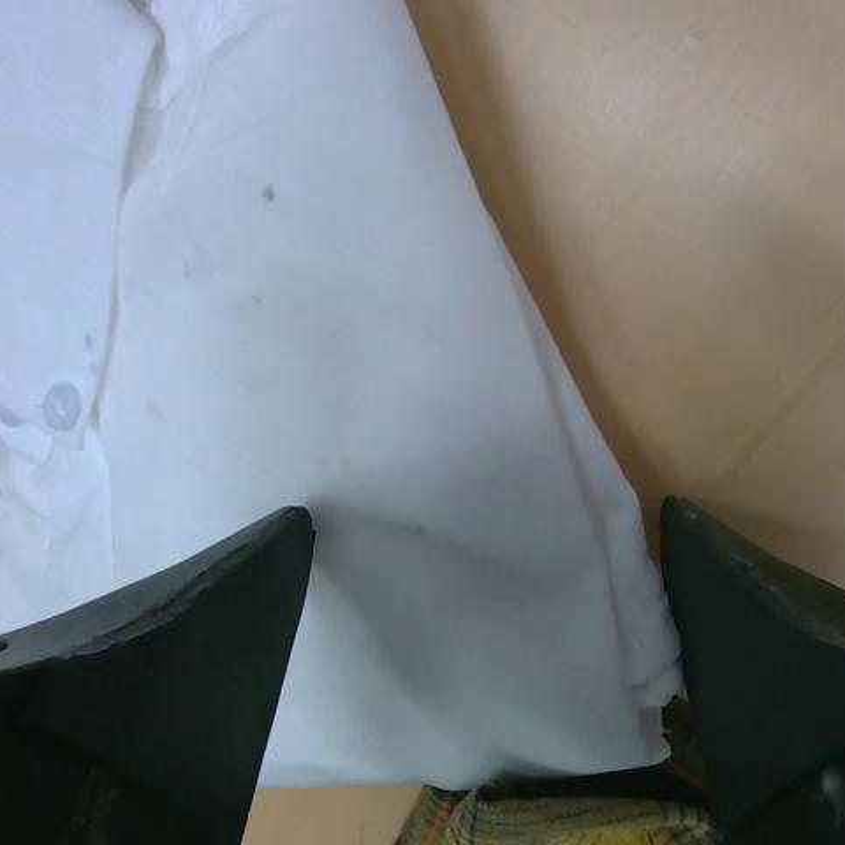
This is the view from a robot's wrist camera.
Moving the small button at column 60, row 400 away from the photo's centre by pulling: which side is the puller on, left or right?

left

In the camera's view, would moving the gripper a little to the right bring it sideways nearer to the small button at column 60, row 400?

no

